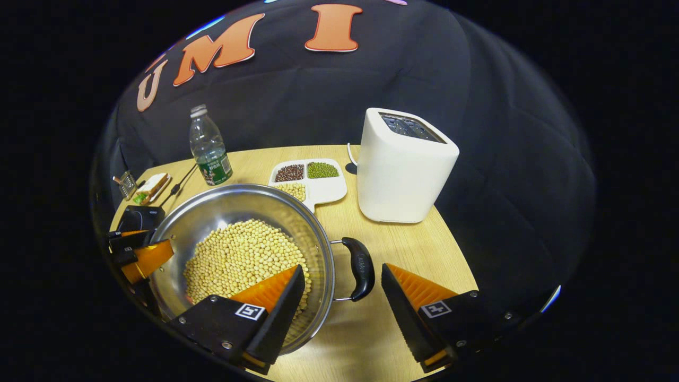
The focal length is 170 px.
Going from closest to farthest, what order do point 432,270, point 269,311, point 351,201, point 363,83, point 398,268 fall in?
point 269,311 < point 398,268 < point 432,270 < point 351,201 < point 363,83

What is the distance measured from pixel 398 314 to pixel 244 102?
0.670 metres

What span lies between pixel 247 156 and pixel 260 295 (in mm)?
478

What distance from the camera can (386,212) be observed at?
0.799 ft

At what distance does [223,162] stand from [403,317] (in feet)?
1.083

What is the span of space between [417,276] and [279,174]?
33.7cm

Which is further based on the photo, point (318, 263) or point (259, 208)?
point (259, 208)

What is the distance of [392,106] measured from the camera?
49.3cm

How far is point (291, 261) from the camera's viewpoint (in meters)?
0.193

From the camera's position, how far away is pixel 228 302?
6.3 cm

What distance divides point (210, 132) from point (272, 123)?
34.8cm

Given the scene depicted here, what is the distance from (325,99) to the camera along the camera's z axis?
0.460m

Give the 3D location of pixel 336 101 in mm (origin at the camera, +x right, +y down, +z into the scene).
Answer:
(-14, -338, 467)

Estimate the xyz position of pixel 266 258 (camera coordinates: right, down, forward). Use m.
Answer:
(-0.096, 0.094, 0.192)

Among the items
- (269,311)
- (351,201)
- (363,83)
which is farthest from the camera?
(363,83)

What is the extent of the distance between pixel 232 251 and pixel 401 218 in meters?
0.259

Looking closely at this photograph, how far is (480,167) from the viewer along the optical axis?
417 mm

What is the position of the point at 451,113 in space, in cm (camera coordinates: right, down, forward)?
(40.2, -33.2, 44.7)

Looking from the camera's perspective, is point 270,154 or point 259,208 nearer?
point 259,208

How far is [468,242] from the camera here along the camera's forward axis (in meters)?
0.479

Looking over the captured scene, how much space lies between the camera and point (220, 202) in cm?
21.9

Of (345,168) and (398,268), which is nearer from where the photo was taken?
(398,268)

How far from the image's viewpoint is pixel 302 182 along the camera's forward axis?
0.328 meters
